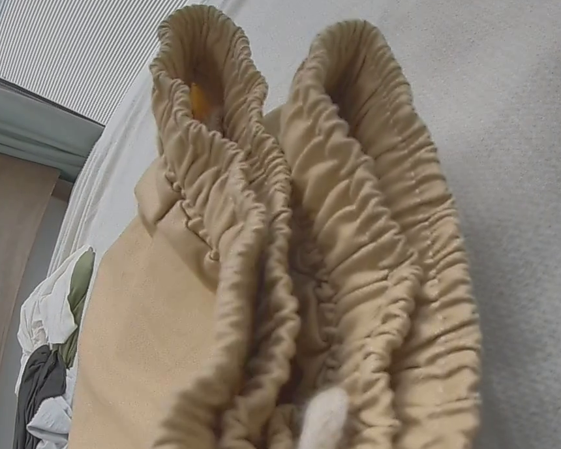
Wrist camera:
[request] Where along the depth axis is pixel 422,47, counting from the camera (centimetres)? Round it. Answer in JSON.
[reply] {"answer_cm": 11}
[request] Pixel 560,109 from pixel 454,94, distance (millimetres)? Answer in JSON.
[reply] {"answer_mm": 33}
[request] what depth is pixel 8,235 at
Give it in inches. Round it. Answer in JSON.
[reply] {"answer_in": 38}
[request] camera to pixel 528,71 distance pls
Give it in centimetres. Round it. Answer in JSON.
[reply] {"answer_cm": 8}
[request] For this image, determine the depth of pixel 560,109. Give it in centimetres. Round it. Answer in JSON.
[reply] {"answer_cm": 7}
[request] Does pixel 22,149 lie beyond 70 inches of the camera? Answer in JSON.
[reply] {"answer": false}
